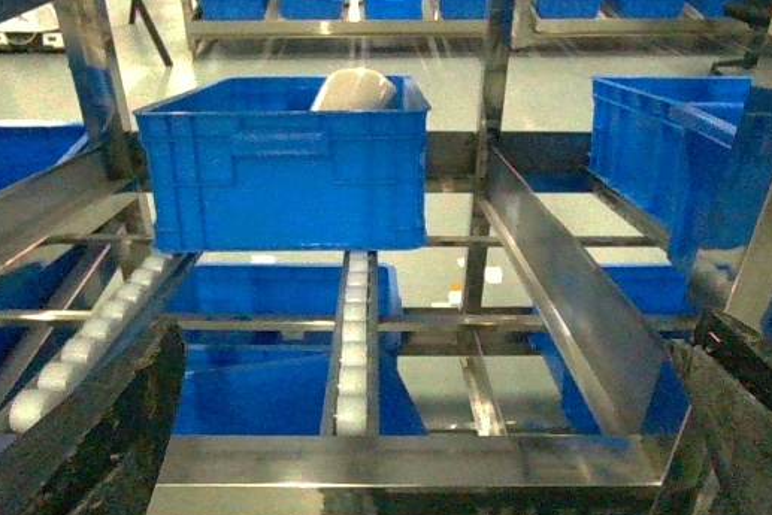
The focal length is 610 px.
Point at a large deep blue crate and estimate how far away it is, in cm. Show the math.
Location: (256, 170)
Endpoints: (150, 165), (425, 161)
Apparent size = sqrt((425 - 150)^2 + (165 - 161)^2) = 275 px
Physical size: about 29.9 cm
Depth = focal length * physical size / apparent size = 610 * 29.9 / 275 = 66.3 cm
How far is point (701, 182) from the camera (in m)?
0.632
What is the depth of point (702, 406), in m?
0.099
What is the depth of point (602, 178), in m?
0.981
